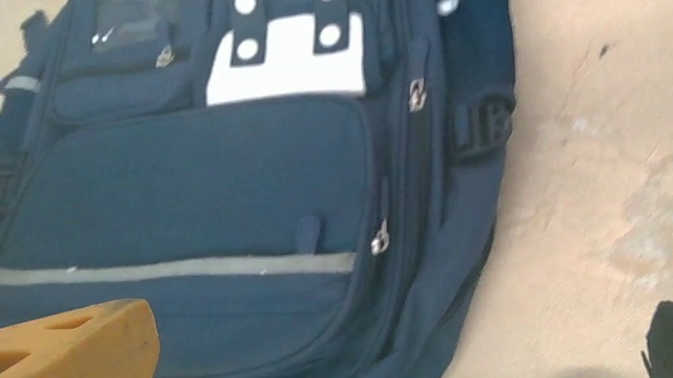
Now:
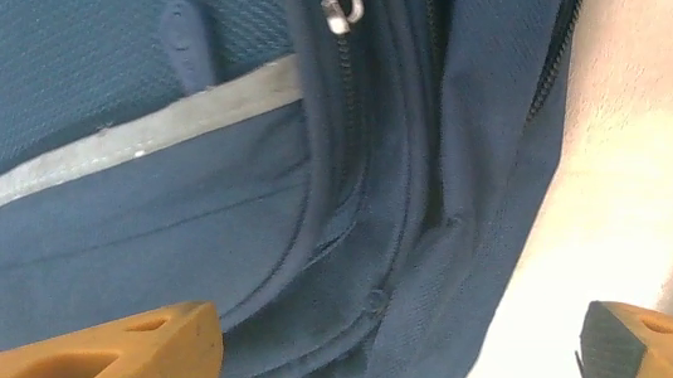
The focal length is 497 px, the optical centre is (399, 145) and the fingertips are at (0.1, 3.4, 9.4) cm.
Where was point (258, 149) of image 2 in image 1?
[321, 288]
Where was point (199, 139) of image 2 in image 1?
[295, 275]
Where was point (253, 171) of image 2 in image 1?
[313, 298]
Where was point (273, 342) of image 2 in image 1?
out of view
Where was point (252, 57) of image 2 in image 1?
[335, 248]
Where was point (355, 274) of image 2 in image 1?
[333, 374]
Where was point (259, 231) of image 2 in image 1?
[302, 327]
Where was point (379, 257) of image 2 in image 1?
[350, 367]
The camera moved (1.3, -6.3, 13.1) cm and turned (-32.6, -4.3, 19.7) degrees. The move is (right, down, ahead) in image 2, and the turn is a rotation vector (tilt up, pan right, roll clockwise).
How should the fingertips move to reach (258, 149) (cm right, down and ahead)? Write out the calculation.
In image 1: (321, 288)
Lens distortion: small
With the camera's turn undone = (321, 288) rotated by (32.6, 4.3, -19.7) degrees = (362, 14)
Parallax in y = 14 - 149 = -135 px
Pixels from centre = 14 - 145 = -131 px
Depth = (focal length * move down - pixels from centre * move ahead) / parallax = (497 * (-6.3) - (-131) * 13.1) / (-135) = (-3131.1 - (-1716.1)) / (-135) = -1415 / (-135) = 10.5 cm
Right of the camera = (x - centre x) * depth / focal length = (258 - 399) * 10.5 / 497 = -3.0 cm
Down from the camera = (y - centre y) * depth / focal length = (149 - 145) * 10.5 / 497 = 0.1 cm
From the fingertips = (right, down, depth) - fingertips = (-3.0, 0.1, 10.5) - (0.1, 3.4, 9.4) = (-3.1, -3.3, 1.1) cm
If I closed now, would that point be between the fingertips? no
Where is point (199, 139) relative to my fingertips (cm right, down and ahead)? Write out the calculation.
In image 1: (295, 275)
Lens distortion: small
With the camera's turn undone = (295, 275) rotated by (32.6, 4.3, -19.7) degrees = (334, 11)
Parallax in x = 334 - 199 = 135 px
Pixels from centre = 334 - 399 = -65 px
Depth = (focal length * move right - pixels from centre * move ahead) / parallax = (497 * 1.3 - (-65) * 13.1) / 135 = (646.1 - (-851.5)) / 135 = 1497.6 / 135 = 11.1 cm
Right of the camera = (x - centre x) * depth / focal length = (199 - 399) * 11.1 / 497 = -4.5 cm
Down from the camera = (y - centre y) * depth / focal length = (139 - 145) * 11.1 / 497 = -0.1 cm
From the fingertips = (right, down, depth) - fingertips = (-4.5, -0.1, 11.1) - (0.1, 3.4, 9.4) = (-4.6, -3.5, 1.7) cm
If I closed now, would that point be between the fingertips? no
